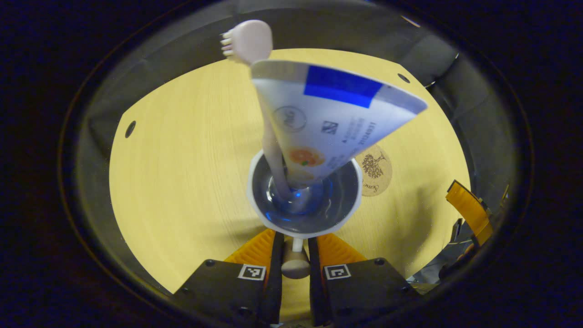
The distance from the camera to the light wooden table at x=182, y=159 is 0.189 meters.
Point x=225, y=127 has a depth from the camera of 0.199 meters.
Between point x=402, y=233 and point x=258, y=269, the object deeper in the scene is point x=402, y=233.
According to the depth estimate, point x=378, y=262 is 0.061 meters from the camera.
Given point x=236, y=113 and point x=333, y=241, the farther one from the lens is point x=236, y=113.
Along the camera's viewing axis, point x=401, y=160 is 0.214 meters out.
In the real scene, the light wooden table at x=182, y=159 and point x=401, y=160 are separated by 0.383 meters, point to point.
